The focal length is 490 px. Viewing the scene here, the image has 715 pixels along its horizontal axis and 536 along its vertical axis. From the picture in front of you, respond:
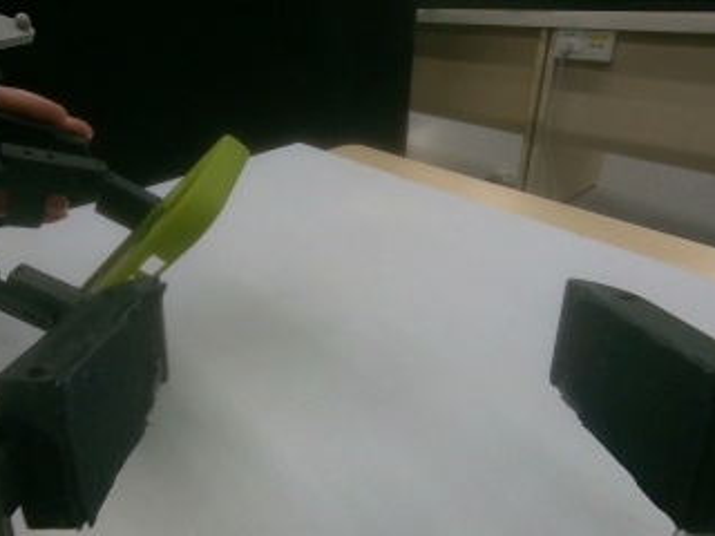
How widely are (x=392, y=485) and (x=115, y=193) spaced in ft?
0.671

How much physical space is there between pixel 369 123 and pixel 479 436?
4.427 ft

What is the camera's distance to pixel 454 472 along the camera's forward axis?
23.2cm

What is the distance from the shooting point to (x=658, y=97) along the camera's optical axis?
145.7 cm

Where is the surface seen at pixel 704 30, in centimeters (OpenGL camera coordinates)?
(88.0, 60.7, -131.3)

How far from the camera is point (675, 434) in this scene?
7.5 cm

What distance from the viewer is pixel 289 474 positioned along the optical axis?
22.9 cm

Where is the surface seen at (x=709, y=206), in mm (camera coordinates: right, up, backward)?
(1352, 238, -1990)

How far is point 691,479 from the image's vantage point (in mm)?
73

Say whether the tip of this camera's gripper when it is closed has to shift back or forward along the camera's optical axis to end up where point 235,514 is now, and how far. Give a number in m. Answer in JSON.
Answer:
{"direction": "forward", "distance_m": 0.098}

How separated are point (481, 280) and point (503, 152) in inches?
89.21

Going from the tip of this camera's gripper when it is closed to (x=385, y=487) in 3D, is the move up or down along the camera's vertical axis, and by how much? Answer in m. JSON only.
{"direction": "down", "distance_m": 0.094}

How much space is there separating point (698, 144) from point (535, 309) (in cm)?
143.0

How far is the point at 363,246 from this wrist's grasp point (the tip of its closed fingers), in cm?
30.5

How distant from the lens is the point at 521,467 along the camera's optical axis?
0.234 m

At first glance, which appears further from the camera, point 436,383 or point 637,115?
point 637,115

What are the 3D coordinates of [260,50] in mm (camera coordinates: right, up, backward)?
(-227, 507, -1111)

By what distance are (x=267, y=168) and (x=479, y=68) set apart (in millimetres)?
1456

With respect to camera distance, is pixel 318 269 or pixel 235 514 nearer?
pixel 235 514

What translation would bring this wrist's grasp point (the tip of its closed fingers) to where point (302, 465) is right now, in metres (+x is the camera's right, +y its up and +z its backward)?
(-0.026, -0.089, -0.120)

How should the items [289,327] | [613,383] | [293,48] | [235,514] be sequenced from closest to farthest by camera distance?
[613,383] → [235,514] → [289,327] → [293,48]

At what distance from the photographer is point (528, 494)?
0.729ft

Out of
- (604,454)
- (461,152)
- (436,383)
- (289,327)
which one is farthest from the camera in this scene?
(461,152)

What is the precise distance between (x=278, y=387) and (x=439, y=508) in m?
0.108

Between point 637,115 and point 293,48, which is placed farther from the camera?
point 637,115

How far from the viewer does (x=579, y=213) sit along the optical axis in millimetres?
512

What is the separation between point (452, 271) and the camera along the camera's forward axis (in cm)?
38.4
